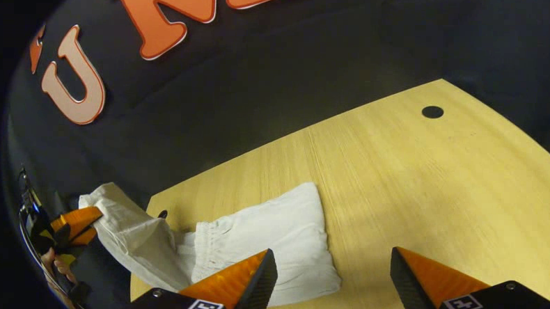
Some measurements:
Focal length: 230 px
depth diff the point at <192, 141> - the trousers seen at <271, 243>	24.3 centimeters
depth diff the point at <453, 58> - the point at <223, 22>	5.6 centimeters
depth diff the point at <326, 40> - the bench seen at <437, 194>	12.1 centimeters
line length the trousers seen at <271, 243> to the point at <452, 113>	50.2 centimeters
range to the point at <428, 147>	36.1 centimeters
less depth (the point at <311, 245> vs the point at <452, 113>)	the point at <311, 245>
